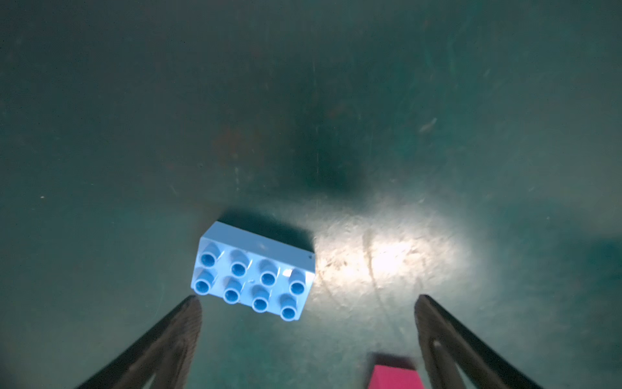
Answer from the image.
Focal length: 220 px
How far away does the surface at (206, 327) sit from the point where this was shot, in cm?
The depth of the surface at (206, 327) is 15 centimeters.
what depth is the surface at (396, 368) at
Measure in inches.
The surface at (396, 368) appears at a camera distance of 6 inches.
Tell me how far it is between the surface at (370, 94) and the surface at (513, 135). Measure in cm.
The estimated distance from the surface at (513, 135) to the surface at (370, 94) is 8 centimeters.
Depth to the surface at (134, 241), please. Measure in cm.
From the viewpoint of this photo, the surface at (134, 241) is 13 centimeters away.
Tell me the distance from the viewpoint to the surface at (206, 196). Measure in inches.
From where the picture was taken, the surface at (206, 196) is about 5 inches away.
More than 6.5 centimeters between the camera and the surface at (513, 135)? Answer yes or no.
yes
